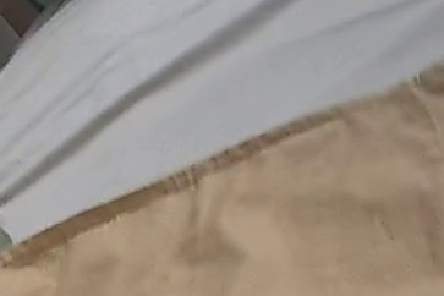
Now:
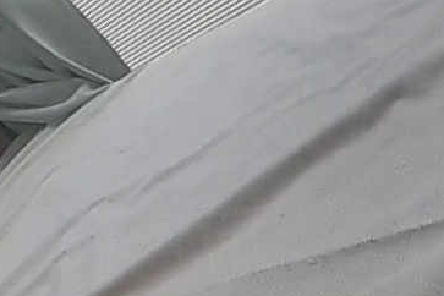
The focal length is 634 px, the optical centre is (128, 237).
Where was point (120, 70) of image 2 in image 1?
out of view
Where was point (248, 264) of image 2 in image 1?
[273, 43]
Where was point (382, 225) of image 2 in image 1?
[378, 4]
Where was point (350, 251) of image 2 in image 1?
[354, 22]
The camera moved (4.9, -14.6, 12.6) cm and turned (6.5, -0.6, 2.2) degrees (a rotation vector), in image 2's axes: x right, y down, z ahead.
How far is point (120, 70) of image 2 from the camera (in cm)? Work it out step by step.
Same point in image 1: out of view, so can't triangulate
Depth by eye ≈ 130.4 cm
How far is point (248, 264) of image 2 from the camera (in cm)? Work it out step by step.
Same point in image 1: (273, 43)
Lens distortion: too large to triangulate
Depth by eye ≈ 48.8 cm
